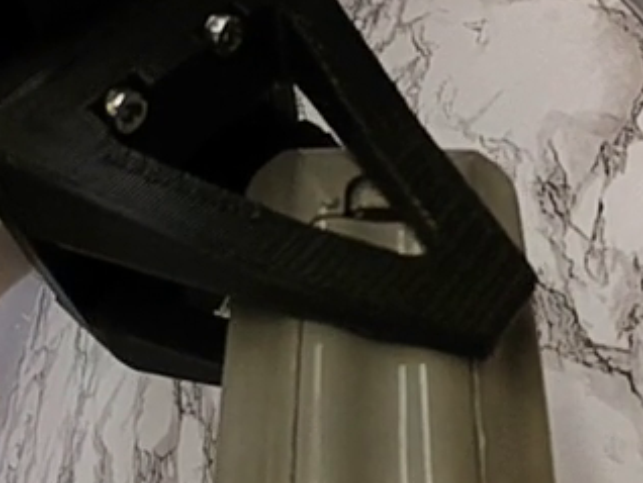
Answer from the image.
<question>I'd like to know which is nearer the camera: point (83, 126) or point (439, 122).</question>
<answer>Point (83, 126)</answer>
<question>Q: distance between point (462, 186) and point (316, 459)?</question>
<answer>~0.044 metres</answer>
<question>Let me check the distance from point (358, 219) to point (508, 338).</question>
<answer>~0.029 metres</answer>
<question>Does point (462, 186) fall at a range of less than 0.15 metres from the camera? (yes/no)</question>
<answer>Yes</answer>
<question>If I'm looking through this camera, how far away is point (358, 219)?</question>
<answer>~0.106 metres</answer>
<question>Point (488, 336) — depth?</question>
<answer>~0.089 metres</answer>
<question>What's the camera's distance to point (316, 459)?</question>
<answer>~0.086 metres</answer>
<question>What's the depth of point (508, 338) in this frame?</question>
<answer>~0.095 metres</answer>
